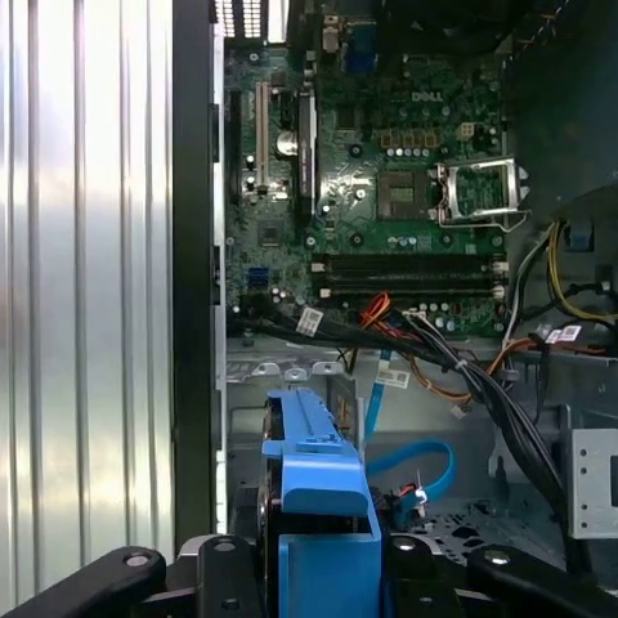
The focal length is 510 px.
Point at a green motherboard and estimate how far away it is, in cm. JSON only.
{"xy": [368, 238], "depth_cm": 42.7}
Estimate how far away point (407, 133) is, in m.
0.428
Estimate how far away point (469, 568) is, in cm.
10.9
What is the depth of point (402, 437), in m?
0.441
